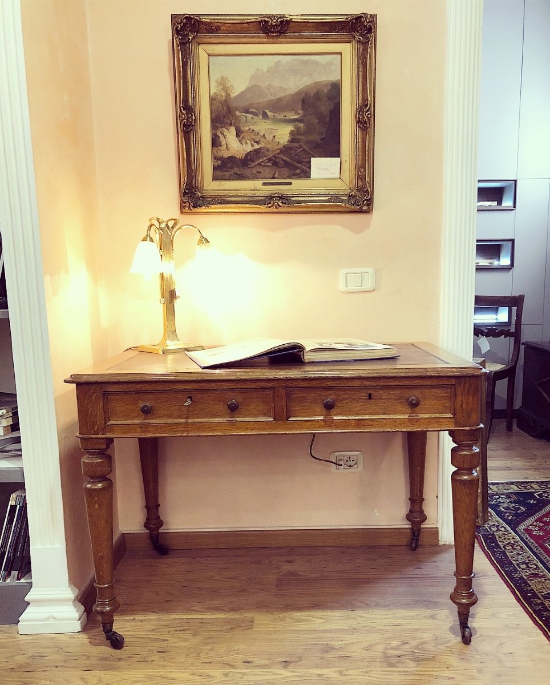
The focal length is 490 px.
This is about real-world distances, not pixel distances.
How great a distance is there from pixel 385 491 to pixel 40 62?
6.35 feet

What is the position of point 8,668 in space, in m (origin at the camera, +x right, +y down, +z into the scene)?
(-0.77, 0.94, 1.40)

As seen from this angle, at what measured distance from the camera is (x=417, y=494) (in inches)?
74.7

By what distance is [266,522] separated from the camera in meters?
2.01

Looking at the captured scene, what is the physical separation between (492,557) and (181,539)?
4.08 ft

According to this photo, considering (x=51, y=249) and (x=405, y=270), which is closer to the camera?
(x=51, y=249)

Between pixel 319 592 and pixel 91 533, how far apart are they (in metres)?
0.81

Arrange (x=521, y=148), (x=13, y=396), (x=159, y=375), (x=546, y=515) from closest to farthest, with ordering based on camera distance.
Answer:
(x=159, y=375) < (x=13, y=396) < (x=546, y=515) < (x=521, y=148)

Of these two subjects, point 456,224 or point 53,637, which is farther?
point 456,224

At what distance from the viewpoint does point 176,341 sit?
173cm

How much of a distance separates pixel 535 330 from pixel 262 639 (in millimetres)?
3325

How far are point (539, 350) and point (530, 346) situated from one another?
0.10 meters

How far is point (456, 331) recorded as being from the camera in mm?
1879

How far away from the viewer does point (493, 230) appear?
12.5ft

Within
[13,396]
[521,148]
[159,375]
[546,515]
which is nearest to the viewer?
[159,375]

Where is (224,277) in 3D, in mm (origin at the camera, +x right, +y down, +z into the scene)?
(-197, -255, 1893)

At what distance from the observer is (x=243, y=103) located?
70.6 inches

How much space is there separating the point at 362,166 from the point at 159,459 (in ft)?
4.57

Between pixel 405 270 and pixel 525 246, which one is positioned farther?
pixel 525 246

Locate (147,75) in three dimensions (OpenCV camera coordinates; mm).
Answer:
(-474, -994, 1807)

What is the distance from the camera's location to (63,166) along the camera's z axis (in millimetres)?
1592

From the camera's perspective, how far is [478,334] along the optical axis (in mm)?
3500

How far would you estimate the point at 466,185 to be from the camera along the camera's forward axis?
1.83m
